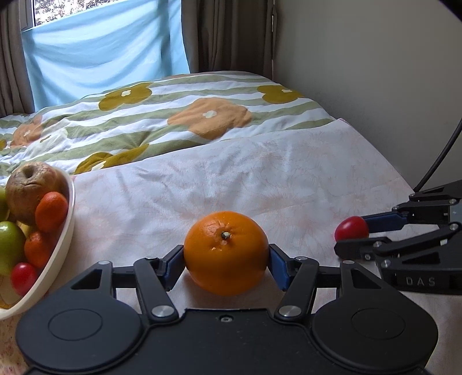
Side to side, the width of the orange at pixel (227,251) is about 5.3 centimetres.
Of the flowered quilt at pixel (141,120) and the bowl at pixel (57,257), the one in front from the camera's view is the bowl.
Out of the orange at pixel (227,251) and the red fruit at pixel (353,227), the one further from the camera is the red fruit.
